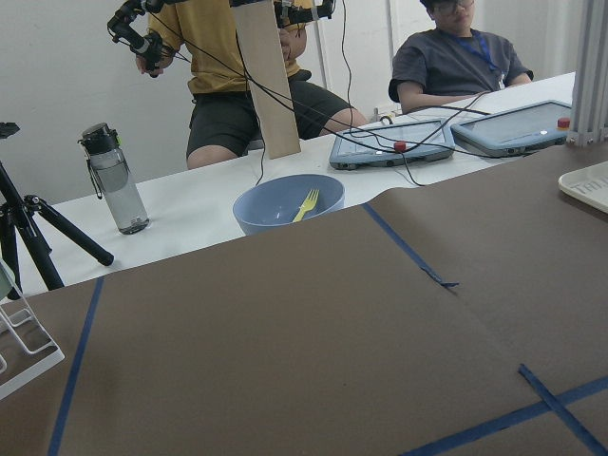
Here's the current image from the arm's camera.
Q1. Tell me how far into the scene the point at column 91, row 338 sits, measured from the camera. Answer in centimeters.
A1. 50.8 cm

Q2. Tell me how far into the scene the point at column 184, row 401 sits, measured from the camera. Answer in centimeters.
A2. 40.5 cm

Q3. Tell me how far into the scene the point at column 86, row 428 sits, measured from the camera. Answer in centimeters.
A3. 39.7 cm

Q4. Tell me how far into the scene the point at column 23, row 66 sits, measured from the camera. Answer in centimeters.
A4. 203.8 cm

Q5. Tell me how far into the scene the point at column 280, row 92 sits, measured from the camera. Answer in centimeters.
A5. 116.3 cm

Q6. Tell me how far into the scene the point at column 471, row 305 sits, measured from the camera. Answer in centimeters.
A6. 44.7 cm

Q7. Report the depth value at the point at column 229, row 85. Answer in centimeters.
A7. 151.6 cm

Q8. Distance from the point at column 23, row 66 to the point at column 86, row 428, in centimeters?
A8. 219.3 cm

